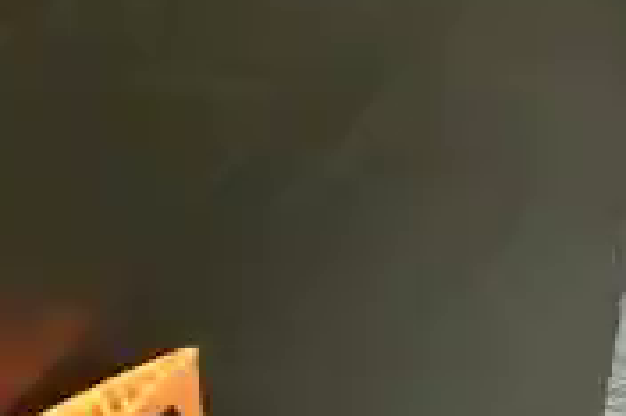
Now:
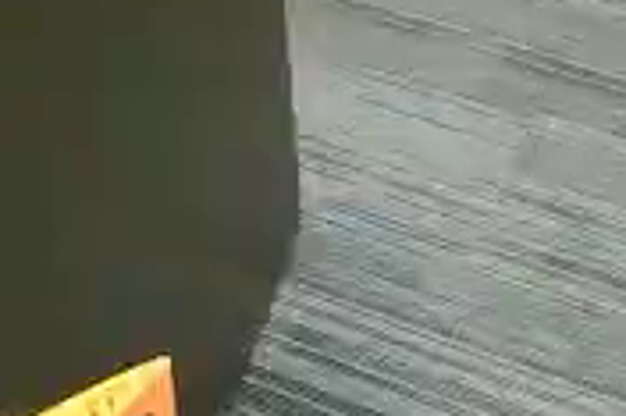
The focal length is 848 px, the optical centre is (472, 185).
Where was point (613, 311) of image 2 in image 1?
out of view
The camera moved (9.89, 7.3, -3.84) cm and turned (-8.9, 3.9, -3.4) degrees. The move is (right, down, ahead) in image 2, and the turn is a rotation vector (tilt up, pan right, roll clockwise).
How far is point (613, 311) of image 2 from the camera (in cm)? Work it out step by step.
In image 1: out of view, so can't triangulate
Depth ≈ 117.4 cm
